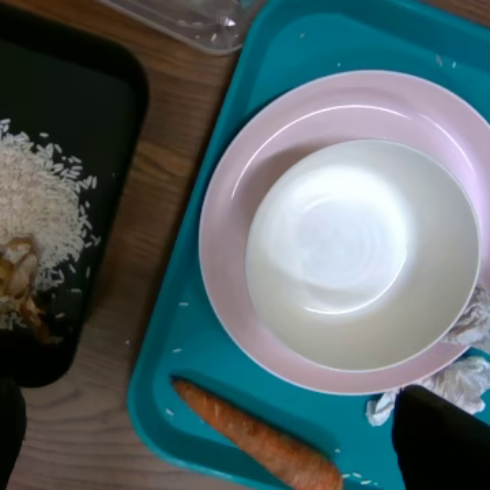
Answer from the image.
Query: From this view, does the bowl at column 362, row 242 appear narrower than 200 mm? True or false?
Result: True
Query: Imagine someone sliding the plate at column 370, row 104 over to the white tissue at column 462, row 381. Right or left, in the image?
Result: Right
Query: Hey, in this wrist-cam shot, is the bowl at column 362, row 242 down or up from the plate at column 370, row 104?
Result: Down
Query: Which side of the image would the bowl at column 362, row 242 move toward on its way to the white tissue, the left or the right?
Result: Right
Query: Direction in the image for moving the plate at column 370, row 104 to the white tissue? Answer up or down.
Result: Down
